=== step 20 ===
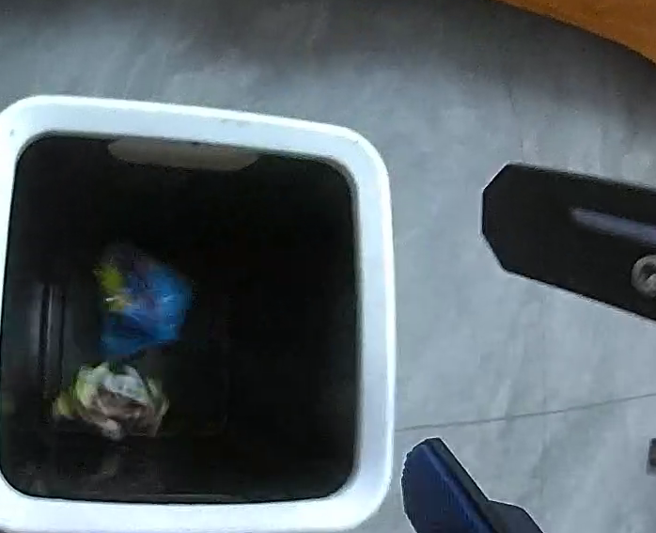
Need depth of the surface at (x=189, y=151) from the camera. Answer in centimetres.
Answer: 29.1cm
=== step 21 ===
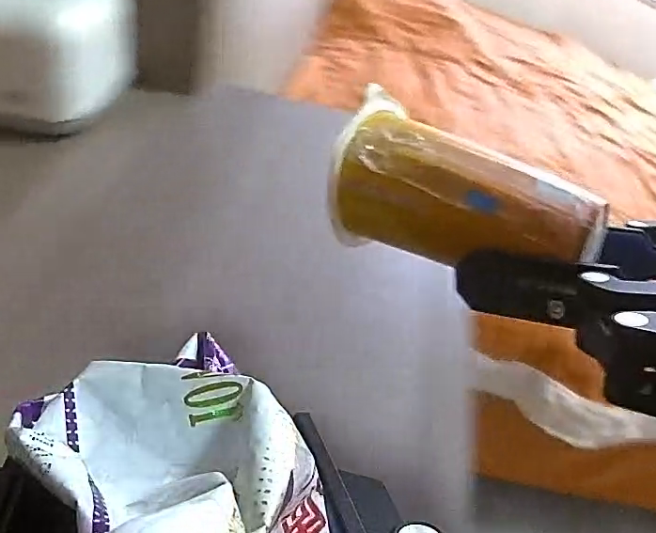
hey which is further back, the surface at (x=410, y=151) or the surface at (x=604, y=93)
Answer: the surface at (x=604, y=93)
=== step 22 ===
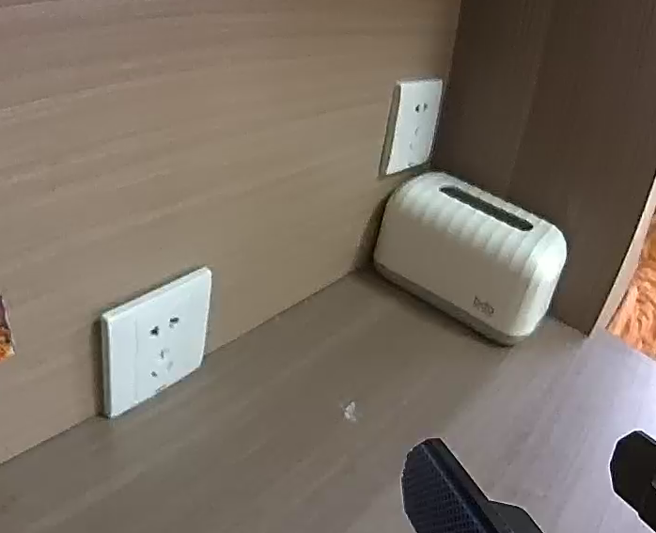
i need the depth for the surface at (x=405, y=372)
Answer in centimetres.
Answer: 45.8cm
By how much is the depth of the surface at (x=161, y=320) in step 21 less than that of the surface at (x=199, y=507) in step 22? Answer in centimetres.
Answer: 4.8cm
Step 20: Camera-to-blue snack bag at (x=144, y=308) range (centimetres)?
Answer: 43.2cm
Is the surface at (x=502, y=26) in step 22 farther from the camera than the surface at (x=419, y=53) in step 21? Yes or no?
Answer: no
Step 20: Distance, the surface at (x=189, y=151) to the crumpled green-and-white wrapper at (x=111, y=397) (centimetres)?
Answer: 24.2cm
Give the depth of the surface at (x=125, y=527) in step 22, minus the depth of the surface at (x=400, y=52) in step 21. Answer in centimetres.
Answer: -112.5cm
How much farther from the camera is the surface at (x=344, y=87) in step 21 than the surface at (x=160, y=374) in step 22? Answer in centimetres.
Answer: 77.7cm
